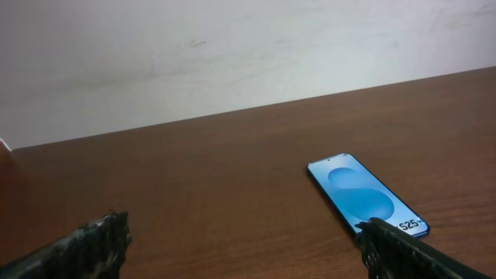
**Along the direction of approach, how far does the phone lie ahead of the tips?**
17.6 centimetres

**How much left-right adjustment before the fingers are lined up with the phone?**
right 14.5 centimetres

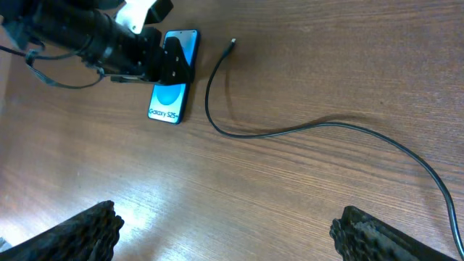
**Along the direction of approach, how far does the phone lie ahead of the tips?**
30.7 centimetres

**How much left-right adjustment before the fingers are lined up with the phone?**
left 10.2 centimetres

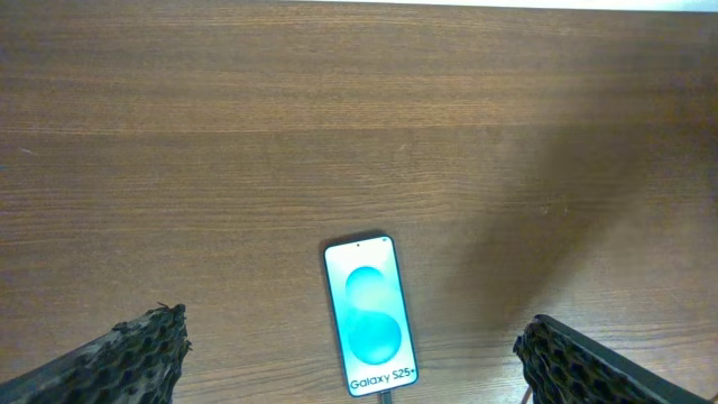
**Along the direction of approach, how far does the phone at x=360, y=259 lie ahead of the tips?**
24.7 centimetres

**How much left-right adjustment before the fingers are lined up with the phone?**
right 0.1 centimetres

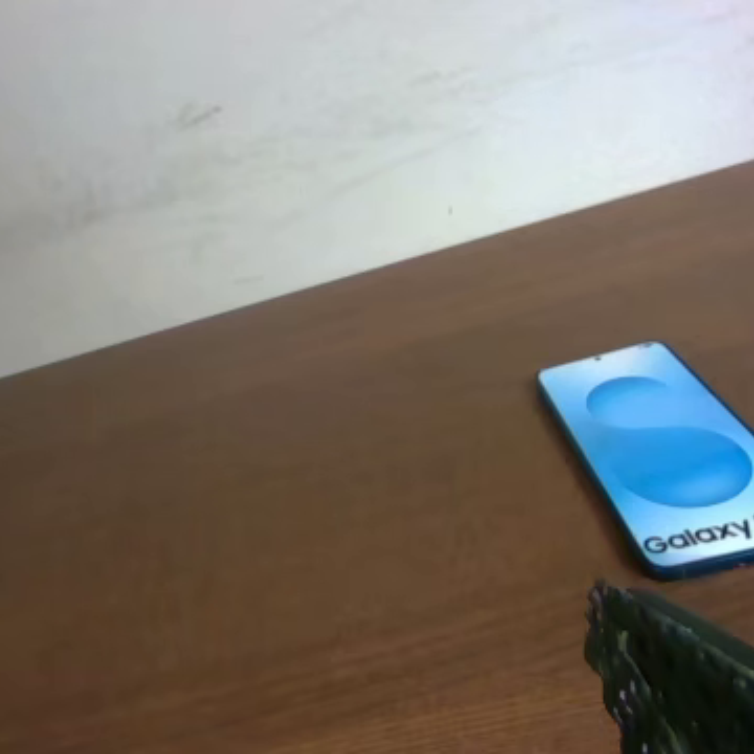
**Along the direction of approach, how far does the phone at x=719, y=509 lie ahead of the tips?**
16.1 centimetres

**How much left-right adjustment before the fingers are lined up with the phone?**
right 17.8 centimetres

